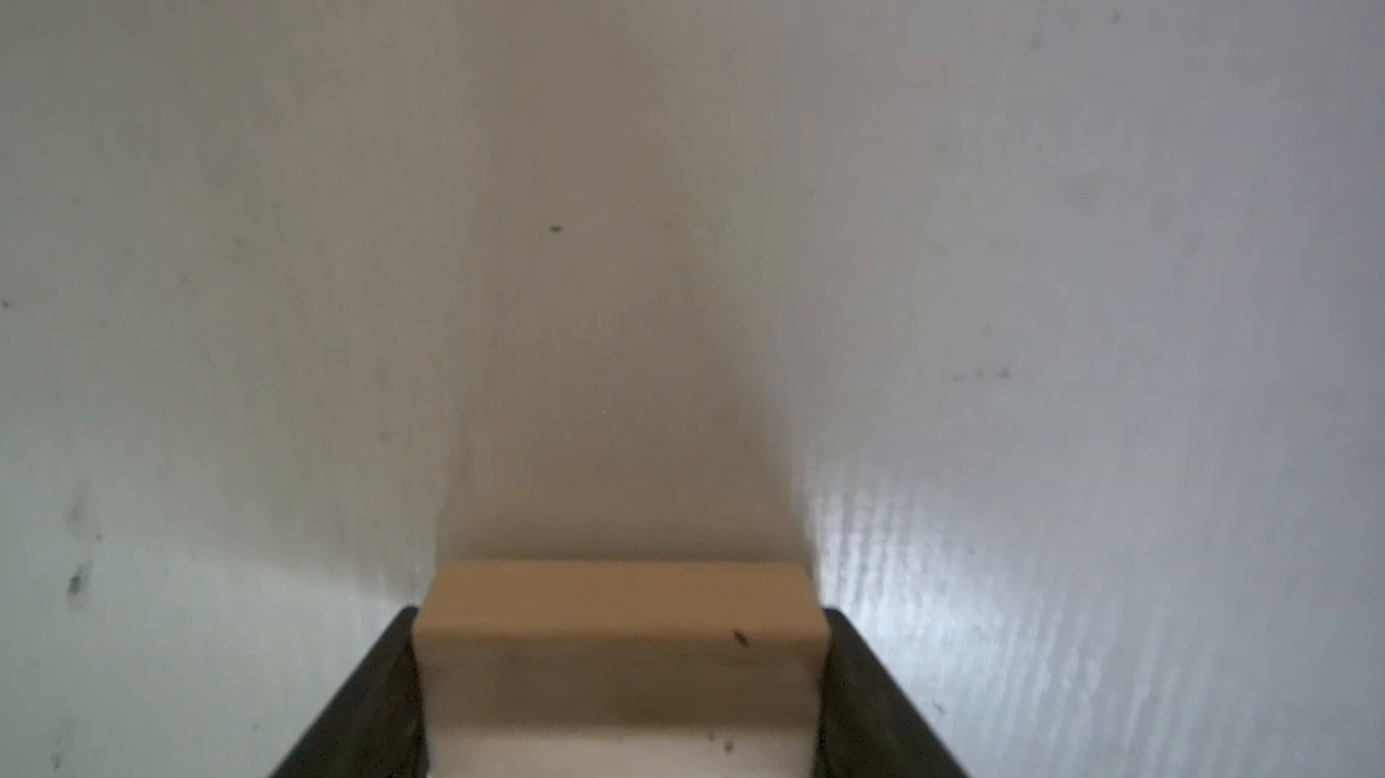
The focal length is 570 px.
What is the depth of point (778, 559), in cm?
9.4
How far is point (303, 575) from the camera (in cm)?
10.0
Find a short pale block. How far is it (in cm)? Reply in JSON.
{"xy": [619, 640], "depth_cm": 7.8}
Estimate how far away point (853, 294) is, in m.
0.08
